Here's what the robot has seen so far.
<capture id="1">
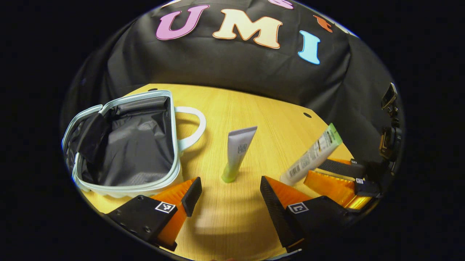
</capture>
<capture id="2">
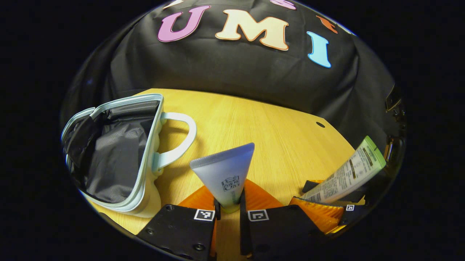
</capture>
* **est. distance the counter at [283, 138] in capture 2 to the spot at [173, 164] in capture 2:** 27.4 cm
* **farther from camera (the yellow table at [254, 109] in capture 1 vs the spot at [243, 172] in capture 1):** The yellow table at [254, 109] in capture 1
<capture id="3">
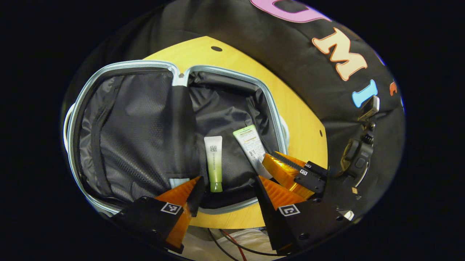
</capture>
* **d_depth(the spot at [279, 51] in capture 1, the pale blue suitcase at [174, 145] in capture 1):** 26.2 cm
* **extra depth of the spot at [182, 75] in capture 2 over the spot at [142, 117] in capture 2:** 25.0 cm
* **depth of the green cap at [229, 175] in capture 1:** 17.1 cm
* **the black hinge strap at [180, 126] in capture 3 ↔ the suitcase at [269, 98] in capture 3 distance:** 23.2 cm
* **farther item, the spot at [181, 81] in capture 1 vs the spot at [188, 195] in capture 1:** The spot at [181, 81] in capture 1
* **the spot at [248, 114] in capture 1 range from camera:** 40.6 cm
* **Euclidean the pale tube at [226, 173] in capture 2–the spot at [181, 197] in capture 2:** 11.5 cm
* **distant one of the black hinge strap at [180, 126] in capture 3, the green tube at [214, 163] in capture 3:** The green tube
